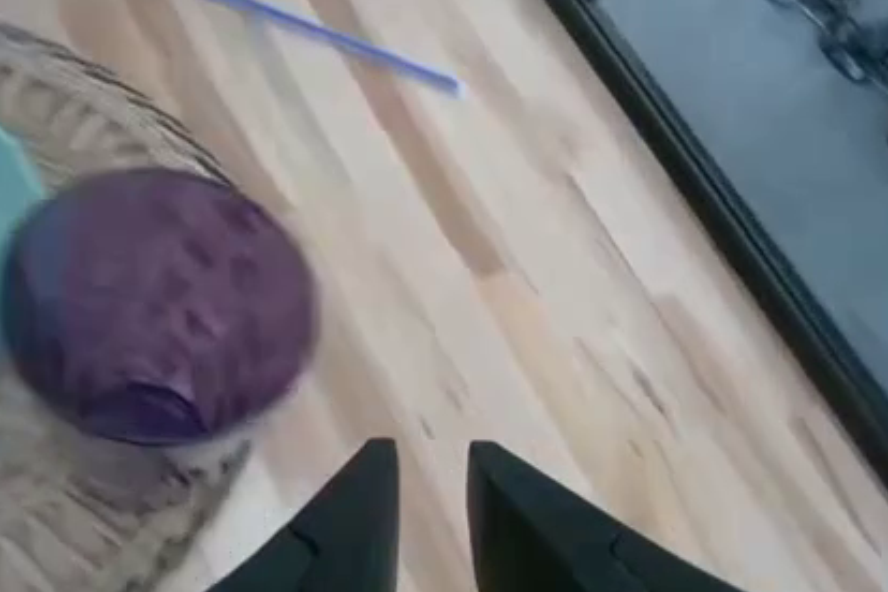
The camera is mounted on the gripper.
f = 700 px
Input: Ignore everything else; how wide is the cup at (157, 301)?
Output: 89 mm.
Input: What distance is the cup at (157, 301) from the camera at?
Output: 203 mm.
